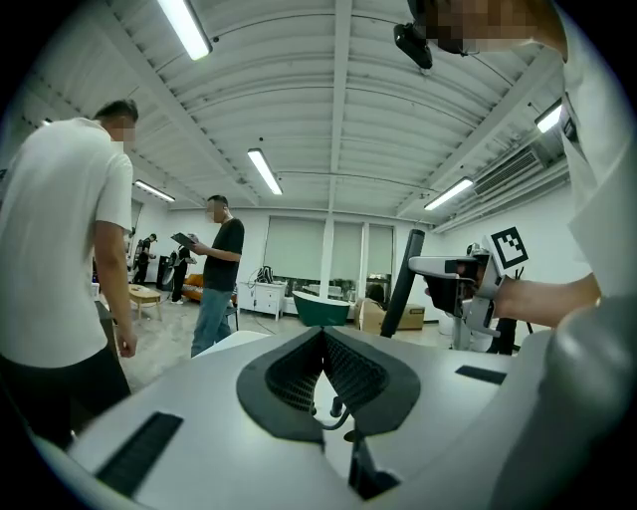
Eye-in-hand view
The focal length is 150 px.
**Which of pixel column 281, row 309 or pixel column 437, row 150 is the shorter distance from the camera? Reply in plain English.**
Pixel column 437, row 150 is closer.

**Is pixel column 230, row 313 more remote from the camera than pixel column 265, row 301?**
no

**Next: pixel column 443, row 323 or pixel column 269, row 214, which is closer to the camera? Reply in plain English.**
That's pixel column 443, row 323.

